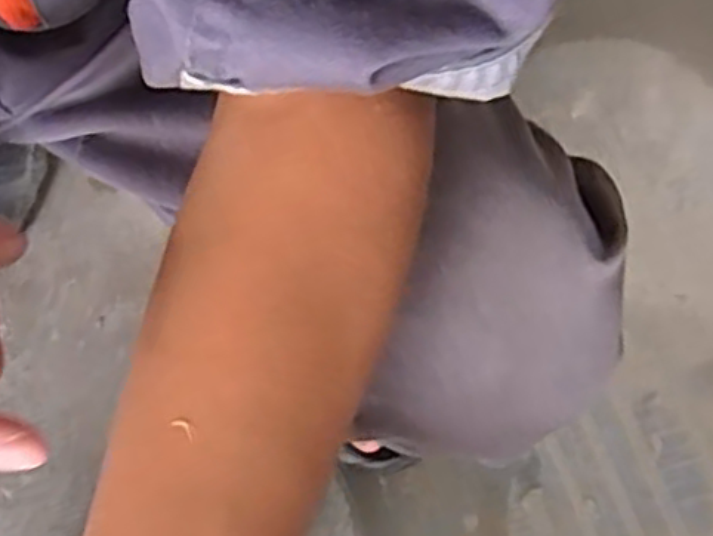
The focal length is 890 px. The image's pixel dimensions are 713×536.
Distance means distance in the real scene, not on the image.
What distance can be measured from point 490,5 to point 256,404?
0.106 metres

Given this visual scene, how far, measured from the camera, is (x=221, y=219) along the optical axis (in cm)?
22.7

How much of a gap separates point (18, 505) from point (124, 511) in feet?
1.596

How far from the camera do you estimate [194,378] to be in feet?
0.690

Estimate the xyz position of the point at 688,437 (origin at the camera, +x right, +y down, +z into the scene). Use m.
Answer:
(0.238, 0.123, 0.695)

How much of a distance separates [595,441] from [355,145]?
1.694ft

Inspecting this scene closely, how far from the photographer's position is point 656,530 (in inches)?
26.41

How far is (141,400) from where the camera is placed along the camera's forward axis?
8.51 inches

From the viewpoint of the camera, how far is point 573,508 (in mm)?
672

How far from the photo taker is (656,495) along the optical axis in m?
0.679

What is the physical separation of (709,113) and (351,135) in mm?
636

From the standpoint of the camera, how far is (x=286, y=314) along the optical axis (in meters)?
0.213

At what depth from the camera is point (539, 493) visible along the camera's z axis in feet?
2.205

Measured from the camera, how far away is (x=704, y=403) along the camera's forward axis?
0.706 metres

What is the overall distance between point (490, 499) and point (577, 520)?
63 mm

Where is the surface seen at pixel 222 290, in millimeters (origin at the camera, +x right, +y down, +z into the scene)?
(-33, 6, 217)

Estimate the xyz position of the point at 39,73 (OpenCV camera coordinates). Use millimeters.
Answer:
(-141, -86, 378)
